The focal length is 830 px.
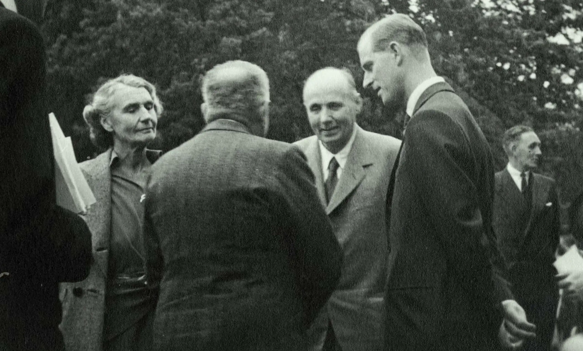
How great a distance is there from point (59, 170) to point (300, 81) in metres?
12.6

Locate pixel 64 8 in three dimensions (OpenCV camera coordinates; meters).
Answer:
(-4.16, -3.06, 15.20)

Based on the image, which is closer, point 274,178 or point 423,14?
point 274,178

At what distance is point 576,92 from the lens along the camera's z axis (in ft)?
52.6

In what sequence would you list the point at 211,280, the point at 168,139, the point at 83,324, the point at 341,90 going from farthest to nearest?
1. the point at 168,139
2. the point at 341,90
3. the point at 83,324
4. the point at 211,280

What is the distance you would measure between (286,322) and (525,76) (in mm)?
13676

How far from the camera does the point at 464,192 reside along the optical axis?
3123 mm

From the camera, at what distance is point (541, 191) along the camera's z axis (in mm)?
8164

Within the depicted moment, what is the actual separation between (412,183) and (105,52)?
11.9m

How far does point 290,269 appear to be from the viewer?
11.0 feet

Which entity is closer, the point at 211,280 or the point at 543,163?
the point at 211,280

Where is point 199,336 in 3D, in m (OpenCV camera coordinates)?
(-0.35, 0.61, 3.15)

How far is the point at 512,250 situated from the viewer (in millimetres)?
7977

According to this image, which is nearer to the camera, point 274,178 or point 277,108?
point 274,178

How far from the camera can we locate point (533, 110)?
15734 millimetres

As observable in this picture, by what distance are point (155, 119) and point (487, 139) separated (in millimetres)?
10974

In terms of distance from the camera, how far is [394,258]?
3221 millimetres

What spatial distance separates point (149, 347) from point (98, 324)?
28 centimetres

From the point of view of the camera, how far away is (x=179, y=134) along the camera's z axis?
13961mm

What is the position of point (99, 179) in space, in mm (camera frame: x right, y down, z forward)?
(-1041, 22, 4500)

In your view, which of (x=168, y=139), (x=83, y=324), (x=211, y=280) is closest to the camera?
(x=211, y=280)

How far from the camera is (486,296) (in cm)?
314

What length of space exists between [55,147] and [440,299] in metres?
1.58
